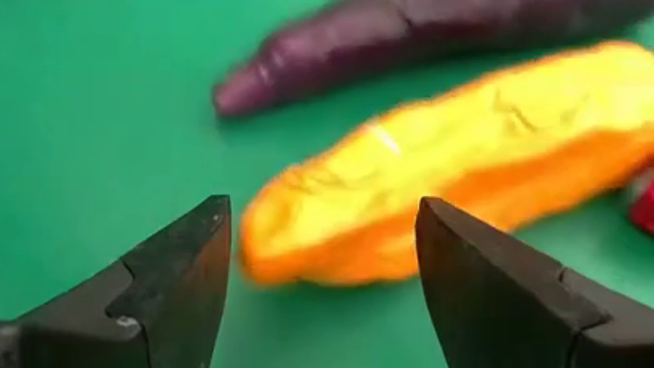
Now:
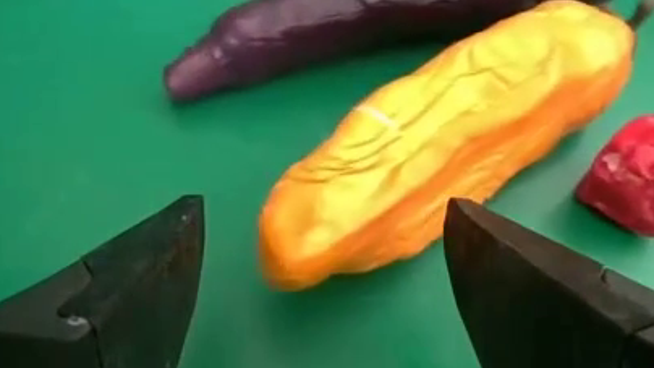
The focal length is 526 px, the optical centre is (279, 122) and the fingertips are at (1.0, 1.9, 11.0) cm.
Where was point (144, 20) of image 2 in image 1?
[194, 36]
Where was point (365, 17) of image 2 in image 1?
[409, 37]
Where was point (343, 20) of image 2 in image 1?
[388, 40]
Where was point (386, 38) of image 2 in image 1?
[433, 55]
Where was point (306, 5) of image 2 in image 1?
[352, 26]
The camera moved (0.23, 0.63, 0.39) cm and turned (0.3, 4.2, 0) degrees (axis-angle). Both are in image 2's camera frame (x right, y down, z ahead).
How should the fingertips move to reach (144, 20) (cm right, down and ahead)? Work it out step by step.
In image 1: (194, 36)
Lens distortion: small
Without the rotation = (194, 36) rotated by (-0.3, -4.2, 0) degrees = (154, 38)
Disparity in y = 38 - 20 = 18 px
Pixels from centre = 38 - 122 = -84 px
Depth = (focal length * move down - pixels from centre * move ahead) / disparity = (526 * 0.63 - (-84) * 0.39) / 18 = (331.38 - (-32.76)) / 18 = 364.14 / 18 = 20.2 cm
Right of the camera = (x - centre x) * depth / focal length = (144 - 279) * 20.2 / 526 = -5.2 cm
Down from the camera = (y - centre y) * depth / focal length = (20 - 122) * 20.2 / 526 = -3.9 cm
From the fingertips = (right, down, depth) - fingertips = (-5.2, -3.9, 20.2) - (1.0, 1.9, 11.0) = (-6.2, -5.8, 9.2) cm
Between the fingers? no
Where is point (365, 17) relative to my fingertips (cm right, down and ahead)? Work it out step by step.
In image 1: (409, 37)
Lens distortion: small
Without the rotation = (409, 37) rotated by (-0.3, -4.2, 0) degrees = (369, 41)
Disparity in y = 41 - 17 = 24 px
Pixels from centre = 41 - 122 = -81 px
Depth = (focal length * move down - pixels from centre * move ahead) / disparity = (526 * 0.63 - (-81) * 0.39) / 24 = (331.38 - (-31.59)) / 24 = 362.97 / 24 = 15.1 cm
Right of the camera = (x - centre x) * depth / focal length = (365 - 279) * 15.1 / 526 = 2.5 cm
Down from the camera = (y - centre y) * depth / focal length = (17 - 122) * 15.1 / 526 = -3.0 cm
From the fingertips = (right, down, depth) - fingertips = (2.5, -3.0, 15.1) - (1.0, 1.9, 11.0) = (1.5, -4.9, 4.1) cm
Between the fingers? no
